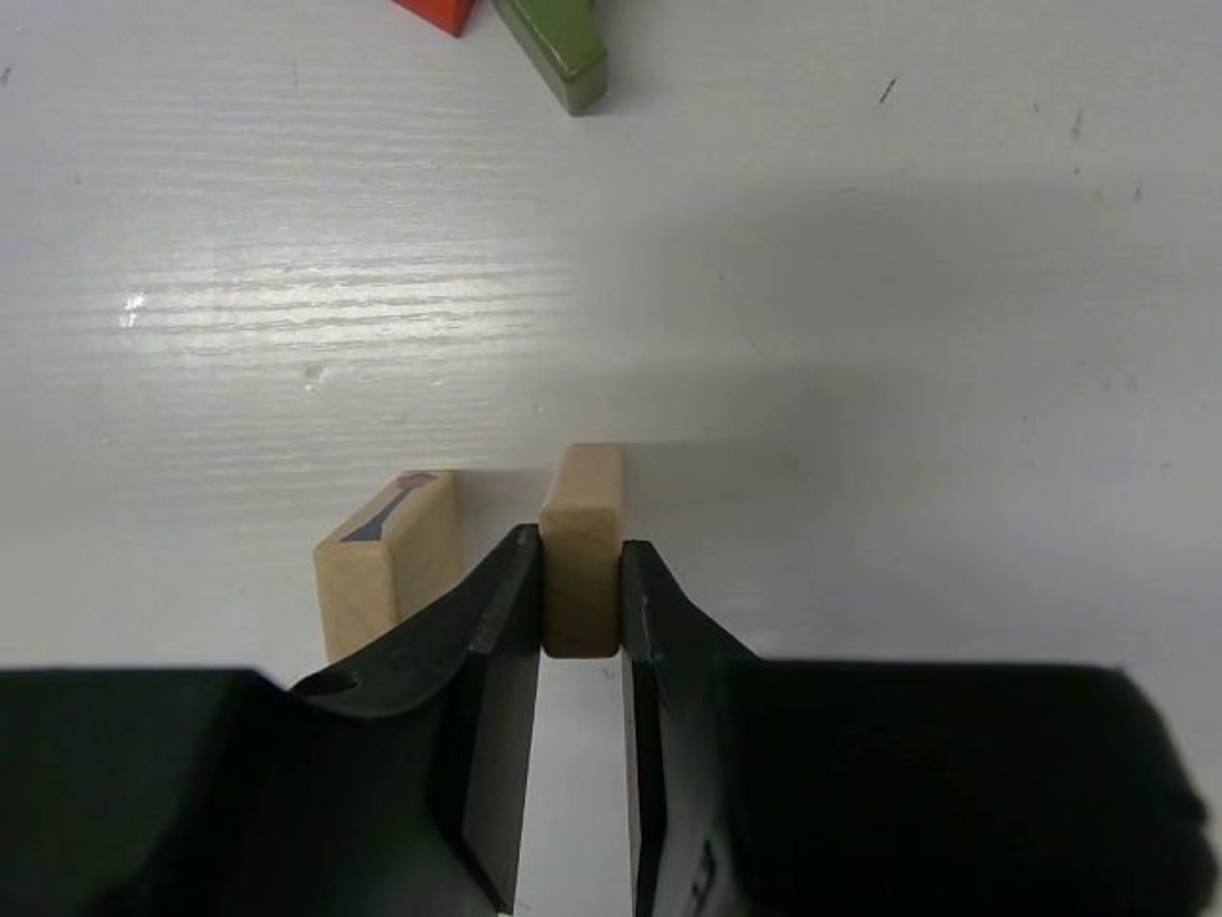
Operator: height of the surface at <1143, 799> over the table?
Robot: Its height is 6.3 inches.
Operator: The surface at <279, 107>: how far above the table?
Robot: It's 0.0 inches up.
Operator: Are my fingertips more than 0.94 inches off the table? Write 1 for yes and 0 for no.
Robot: 1
